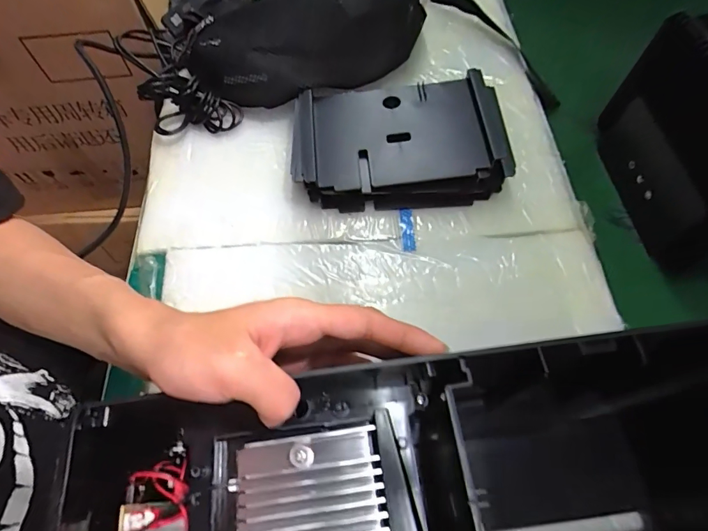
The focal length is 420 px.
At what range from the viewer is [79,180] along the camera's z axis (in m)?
0.719

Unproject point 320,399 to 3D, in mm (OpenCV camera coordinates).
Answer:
(-19, 77, 240)

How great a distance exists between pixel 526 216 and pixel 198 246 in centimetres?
31.4

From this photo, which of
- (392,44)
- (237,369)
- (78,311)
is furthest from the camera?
(392,44)

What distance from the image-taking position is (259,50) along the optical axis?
44.9 centimetres

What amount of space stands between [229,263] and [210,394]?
8.77 inches

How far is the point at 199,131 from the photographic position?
0.468 meters

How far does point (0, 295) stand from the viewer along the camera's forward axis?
0.272 metres

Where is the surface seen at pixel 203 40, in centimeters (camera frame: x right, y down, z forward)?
(-16.4, -24.5, 45.8)

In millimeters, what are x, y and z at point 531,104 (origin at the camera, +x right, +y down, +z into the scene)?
(196, -177, 466)

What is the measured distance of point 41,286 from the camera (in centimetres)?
26.2

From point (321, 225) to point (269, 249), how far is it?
5.5cm

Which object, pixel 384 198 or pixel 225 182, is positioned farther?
pixel 225 182

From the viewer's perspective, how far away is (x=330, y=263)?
0.387 meters

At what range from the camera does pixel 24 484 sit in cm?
25.5

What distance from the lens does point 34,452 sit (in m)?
0.267

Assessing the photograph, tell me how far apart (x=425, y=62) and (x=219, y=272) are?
1.104 ft

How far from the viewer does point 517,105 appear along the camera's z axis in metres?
0.463

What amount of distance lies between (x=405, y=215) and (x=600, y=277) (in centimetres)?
18.2

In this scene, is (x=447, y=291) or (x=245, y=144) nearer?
(x=447, y=291)

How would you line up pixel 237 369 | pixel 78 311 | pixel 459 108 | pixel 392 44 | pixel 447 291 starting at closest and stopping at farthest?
pixel 237 369
pixel 78 311
pixel 447 291
pixel 459 108
pixel 392 44

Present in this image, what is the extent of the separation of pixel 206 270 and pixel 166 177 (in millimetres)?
122

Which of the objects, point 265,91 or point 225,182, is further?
point 265,91
